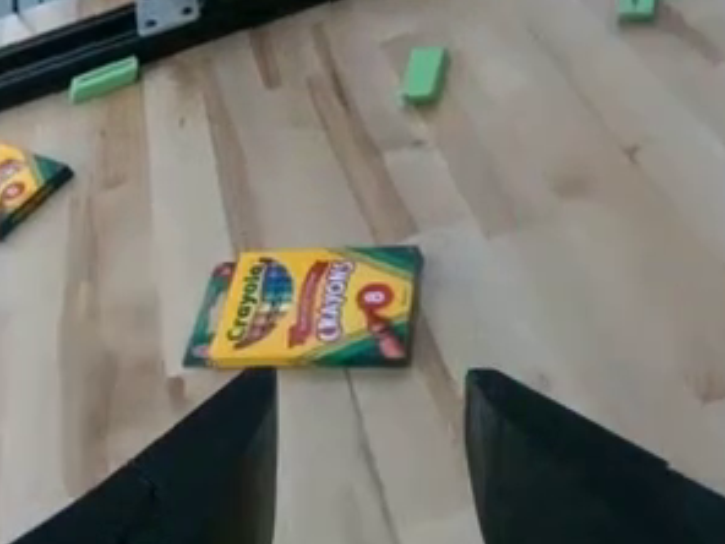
**How far into the scene is point <601, 150>, counting from the camera?**
441 mm

**Which one is more in the foreground, point <263, 37> or point <684, 40>?**
point <684, 40>

**how far is it point <300, 471> to point <113, 128>**
327 mm

**I'm trying to tell which is farther from the camera, point <300, 471> or point <260, 167>.**
point <260, 167>

**I want to know how far point <268, 459> is from the camera.**
92 mm

**Along the viewing direction, how far away is point <113, 128>?**
558 mm

